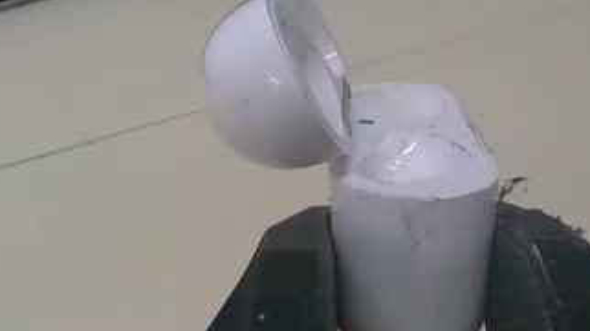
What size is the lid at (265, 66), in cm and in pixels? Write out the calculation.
Physical span ~ 2.0 cm
Opposite edges: (240, 8), (308, 164)
Span in the image = sqrt((308 - 240)**2 + (164 - 8)**2) = 170 px
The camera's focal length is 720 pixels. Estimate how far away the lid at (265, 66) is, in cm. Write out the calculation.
Depth = focal length * physical span / span in the image = 720 * 2.0 / 170 = 8.5 cm
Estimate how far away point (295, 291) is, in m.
0.074
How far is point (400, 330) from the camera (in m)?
0.086
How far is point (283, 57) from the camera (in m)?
0.078
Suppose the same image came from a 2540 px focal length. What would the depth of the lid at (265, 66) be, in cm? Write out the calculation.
Depth = focal length * physical span / span in the image = 2540 * 2.0 / 170 = 29.9 cm
